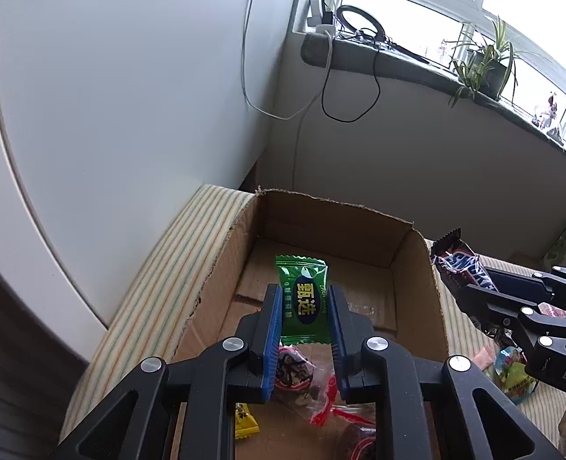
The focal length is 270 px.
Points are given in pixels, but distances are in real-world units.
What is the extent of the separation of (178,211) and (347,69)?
49.6 centimetres

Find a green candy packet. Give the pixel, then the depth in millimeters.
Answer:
(302, 300), 119 millimeters

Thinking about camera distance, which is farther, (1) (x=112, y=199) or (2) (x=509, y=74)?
(2) (x=509, y=74)

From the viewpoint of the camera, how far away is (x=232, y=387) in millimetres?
67

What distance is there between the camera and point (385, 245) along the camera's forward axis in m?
0.27

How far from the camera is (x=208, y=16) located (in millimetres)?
212

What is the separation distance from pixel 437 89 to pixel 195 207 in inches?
23.08

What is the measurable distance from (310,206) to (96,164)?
0.634ft

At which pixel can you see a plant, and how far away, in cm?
[487, 61], 42.5 cm

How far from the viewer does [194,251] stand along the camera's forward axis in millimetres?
276

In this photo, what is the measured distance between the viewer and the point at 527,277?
0.403 ft

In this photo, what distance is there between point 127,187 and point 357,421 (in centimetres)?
25.0

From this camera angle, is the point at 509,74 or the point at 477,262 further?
the point at 509,74

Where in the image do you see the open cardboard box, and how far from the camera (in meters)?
(337, 216), 0.263 meters

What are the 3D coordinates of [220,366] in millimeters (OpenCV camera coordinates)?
(-19, 39, 70)

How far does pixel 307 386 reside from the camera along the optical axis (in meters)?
0.16

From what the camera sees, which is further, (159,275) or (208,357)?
(159,275)

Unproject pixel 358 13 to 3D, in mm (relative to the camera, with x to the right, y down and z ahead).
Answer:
(293, -903, 838)

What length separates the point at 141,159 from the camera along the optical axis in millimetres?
211

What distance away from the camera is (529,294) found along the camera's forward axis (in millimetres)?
119

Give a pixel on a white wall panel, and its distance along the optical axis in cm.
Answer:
(111, 83), 14.0 cm
